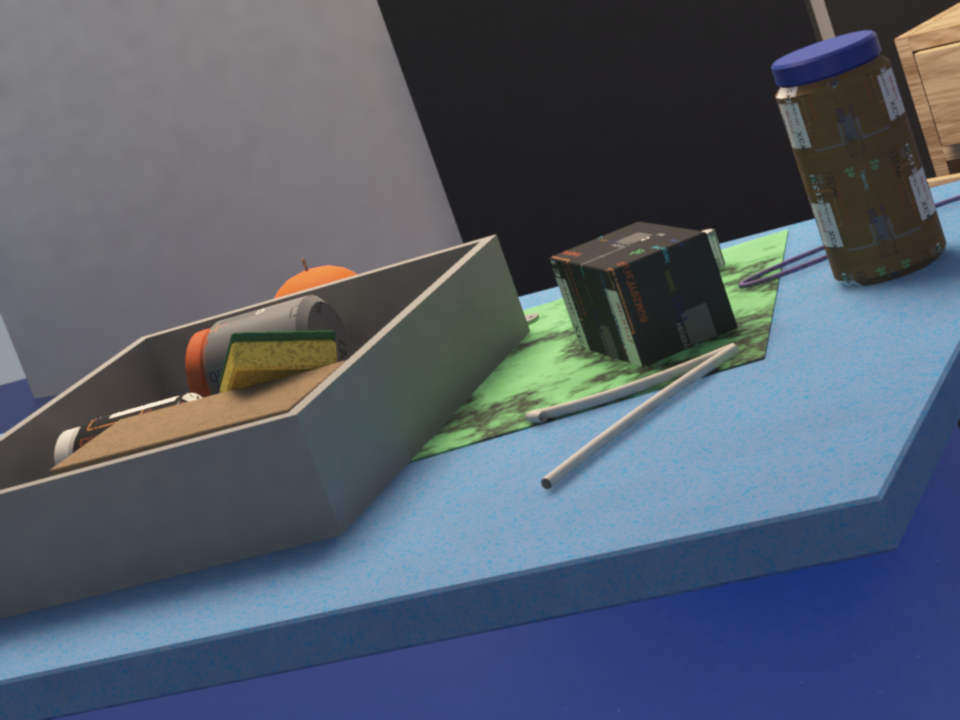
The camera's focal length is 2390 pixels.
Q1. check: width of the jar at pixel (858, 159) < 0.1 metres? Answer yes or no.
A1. yes

